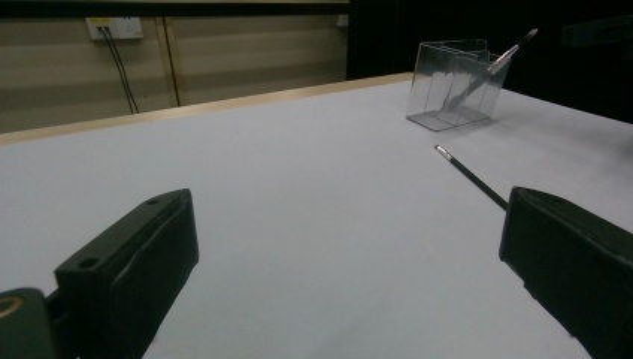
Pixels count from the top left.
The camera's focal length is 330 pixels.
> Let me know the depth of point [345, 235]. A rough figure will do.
25 centimetres
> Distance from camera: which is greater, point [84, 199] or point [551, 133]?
point [551, 133]
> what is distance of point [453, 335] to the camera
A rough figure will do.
19 centimetres
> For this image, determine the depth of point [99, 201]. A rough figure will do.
27 centimetres
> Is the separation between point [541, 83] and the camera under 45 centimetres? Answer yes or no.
no
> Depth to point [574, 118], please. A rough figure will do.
49 centimetres
